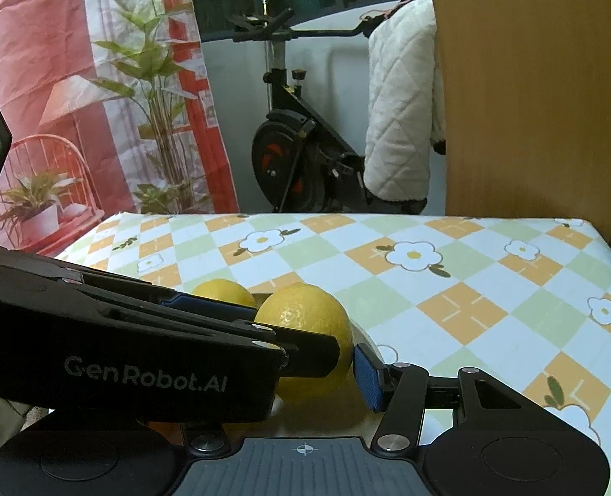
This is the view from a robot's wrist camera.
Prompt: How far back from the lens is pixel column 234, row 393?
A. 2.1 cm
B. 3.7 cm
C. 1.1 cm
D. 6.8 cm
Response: D. 6.8 cm

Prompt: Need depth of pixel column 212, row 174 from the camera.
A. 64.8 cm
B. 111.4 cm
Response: B. 111.4 cm

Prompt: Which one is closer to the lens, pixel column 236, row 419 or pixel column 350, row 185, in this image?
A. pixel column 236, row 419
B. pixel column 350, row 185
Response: A. pixel column 236, row 419

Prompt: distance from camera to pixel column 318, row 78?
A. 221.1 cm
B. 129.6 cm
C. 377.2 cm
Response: B. 129.6 cm

